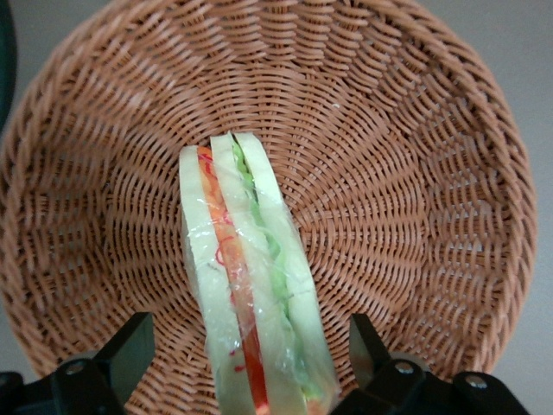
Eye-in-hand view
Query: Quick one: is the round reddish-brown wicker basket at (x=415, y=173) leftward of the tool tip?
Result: no
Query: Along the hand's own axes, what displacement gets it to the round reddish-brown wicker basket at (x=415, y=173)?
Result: right 103 mm; up 67 mm; forward 69 mm
